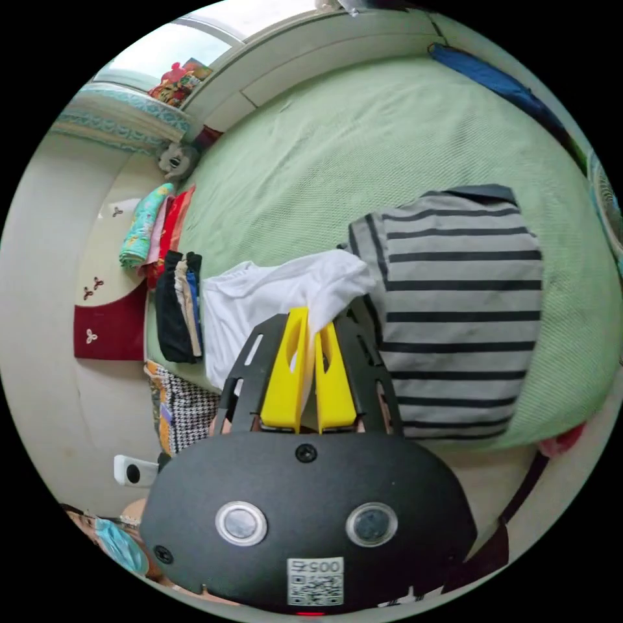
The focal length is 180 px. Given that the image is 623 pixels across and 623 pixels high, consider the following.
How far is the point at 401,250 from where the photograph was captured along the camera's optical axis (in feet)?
0.64

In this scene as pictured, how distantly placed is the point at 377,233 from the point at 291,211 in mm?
242

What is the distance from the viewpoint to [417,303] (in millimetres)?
178

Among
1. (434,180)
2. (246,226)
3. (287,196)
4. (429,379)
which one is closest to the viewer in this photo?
(429,379)

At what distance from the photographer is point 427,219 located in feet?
0.60

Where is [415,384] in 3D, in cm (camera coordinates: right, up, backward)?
(11.8, -8.0, -18.4)

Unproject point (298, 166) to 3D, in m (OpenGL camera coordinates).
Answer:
(-0.043, 0.393, -0.383)

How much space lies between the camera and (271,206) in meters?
0.41

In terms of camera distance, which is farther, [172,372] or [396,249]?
[172,372]

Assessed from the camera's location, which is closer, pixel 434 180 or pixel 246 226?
pixel 434 180

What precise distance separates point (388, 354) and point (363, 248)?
144mm

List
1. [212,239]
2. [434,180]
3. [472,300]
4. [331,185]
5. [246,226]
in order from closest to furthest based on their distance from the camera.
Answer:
1. [472,300]
2. [434,180]
3. [331,185]
4. [246,226]
5. [212,239]

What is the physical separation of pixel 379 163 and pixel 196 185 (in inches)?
44.35

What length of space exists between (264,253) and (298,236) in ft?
0.33

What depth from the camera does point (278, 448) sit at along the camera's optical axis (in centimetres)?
4.5

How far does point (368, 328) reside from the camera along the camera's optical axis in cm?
21.8

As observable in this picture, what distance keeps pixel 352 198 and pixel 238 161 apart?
2.174 feet

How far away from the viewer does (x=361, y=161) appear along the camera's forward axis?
0.962 feet

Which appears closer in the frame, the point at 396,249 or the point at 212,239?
the point at 396,249

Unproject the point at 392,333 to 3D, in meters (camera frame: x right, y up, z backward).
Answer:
(0.088, -0.020, -0.192)

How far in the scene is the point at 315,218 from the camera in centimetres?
33.7

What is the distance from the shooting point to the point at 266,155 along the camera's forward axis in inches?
18.75

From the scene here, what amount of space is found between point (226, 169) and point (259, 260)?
65.4cm
